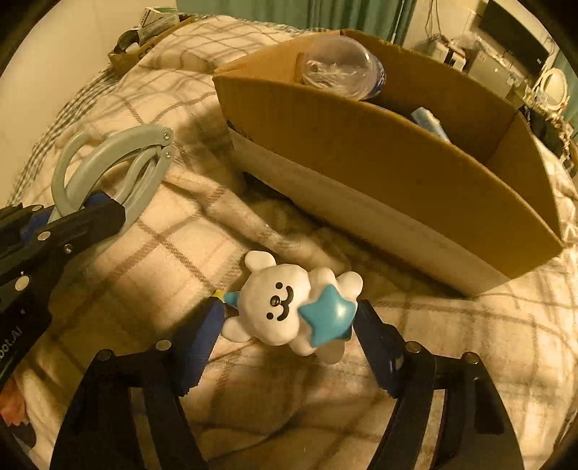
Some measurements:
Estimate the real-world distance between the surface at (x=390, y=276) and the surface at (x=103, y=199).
182 millimetres

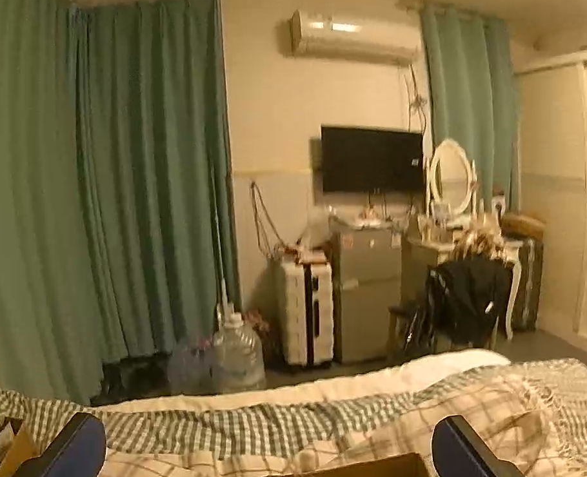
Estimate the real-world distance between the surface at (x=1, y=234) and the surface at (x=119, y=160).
1253 millimetres

